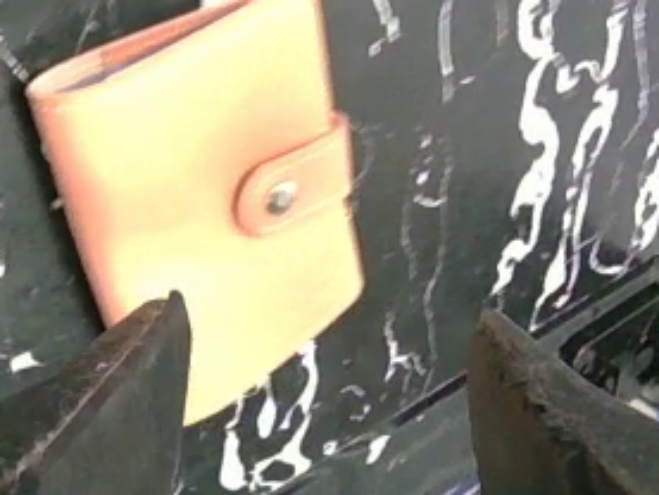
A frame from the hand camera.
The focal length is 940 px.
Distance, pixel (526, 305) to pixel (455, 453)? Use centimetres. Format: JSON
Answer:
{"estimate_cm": 7.3}
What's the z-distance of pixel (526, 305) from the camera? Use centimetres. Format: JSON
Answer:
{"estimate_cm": 41.1}
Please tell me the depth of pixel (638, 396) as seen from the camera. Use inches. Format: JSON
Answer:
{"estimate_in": 20.6}
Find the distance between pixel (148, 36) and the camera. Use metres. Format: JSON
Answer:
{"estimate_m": 0.216}
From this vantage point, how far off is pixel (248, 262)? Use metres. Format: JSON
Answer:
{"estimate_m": 0.252}
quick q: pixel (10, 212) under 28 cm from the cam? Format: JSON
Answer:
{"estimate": true}
